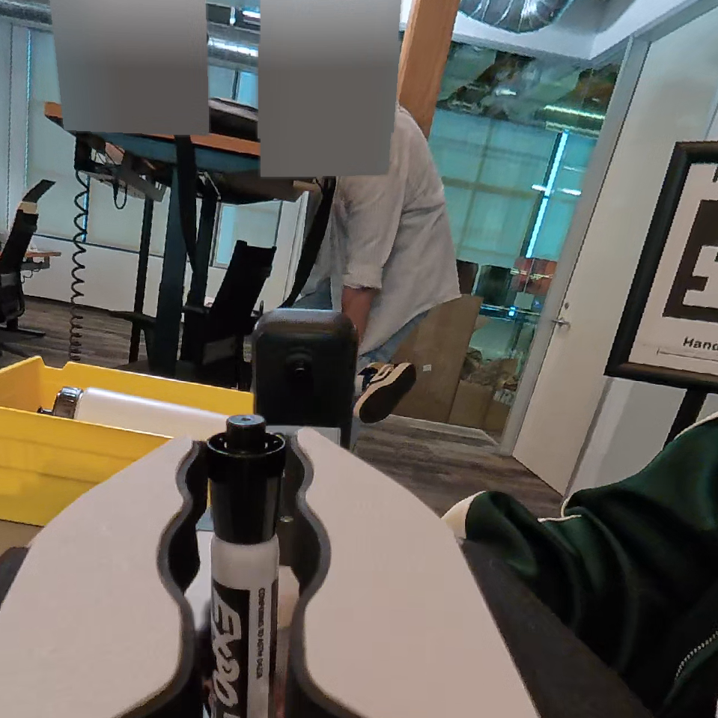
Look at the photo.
**Length of the straight line joining the point at 201,236 and the point at 502,378?
(A) 4.1m
(B) 2.8m
(C) 1.3m
(D) 1.9m**
(B) 2.8m

**Find the depth of the white cylinder near 126,406.
(A) 0.2m
(B) 0.1m
(C) 0.5m**
(C) 0.5m

**Which object has the greater depth, the yellow bin near 18,452 or the black-and-white marker near 239,662?
(A) the yellow bin
(B) the black-and-white marker**
(A) the yellow bin

